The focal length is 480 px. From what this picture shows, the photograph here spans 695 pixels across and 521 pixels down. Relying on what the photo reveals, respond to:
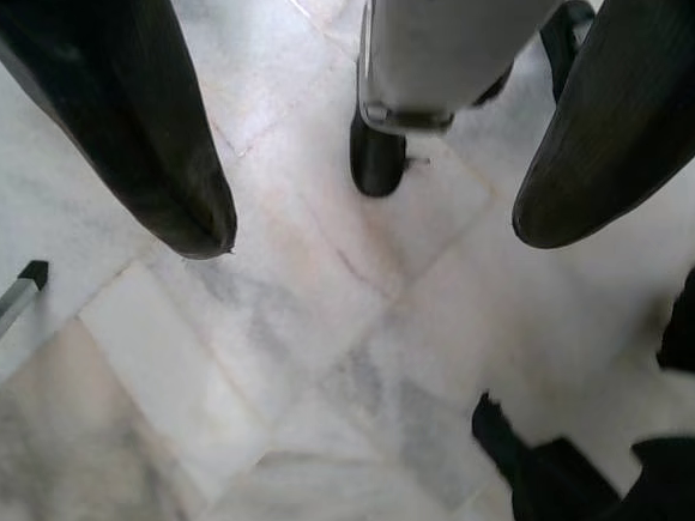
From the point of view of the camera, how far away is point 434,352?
624 millimetres

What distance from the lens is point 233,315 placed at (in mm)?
612

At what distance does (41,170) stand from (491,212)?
1.846 ft

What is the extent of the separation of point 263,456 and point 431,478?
224 millimetres

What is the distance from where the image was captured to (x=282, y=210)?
60.6cm

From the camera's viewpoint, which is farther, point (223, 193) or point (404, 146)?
point (404, 146)

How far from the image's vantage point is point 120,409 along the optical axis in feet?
2.003

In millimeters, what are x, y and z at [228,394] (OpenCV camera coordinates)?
(-152, 171, 617)

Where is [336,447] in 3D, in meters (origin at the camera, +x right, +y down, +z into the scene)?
(-0.015, 0.243, 0.625)

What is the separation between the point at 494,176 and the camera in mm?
614

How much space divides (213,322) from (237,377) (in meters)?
0.077

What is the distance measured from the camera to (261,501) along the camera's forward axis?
62.5 centimetres

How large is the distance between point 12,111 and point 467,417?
0.687m

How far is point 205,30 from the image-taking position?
0.584 m

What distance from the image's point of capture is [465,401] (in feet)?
2.063

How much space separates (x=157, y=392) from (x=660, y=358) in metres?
0.594

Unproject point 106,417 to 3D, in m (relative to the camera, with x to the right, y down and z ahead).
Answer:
(-0.303, 0.197, 0.610)

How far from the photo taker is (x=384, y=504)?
24.89 inches

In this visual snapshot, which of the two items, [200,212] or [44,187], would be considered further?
[44,187]

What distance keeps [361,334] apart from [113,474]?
1.183 feet

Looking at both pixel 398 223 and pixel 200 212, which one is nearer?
pixel 200 212
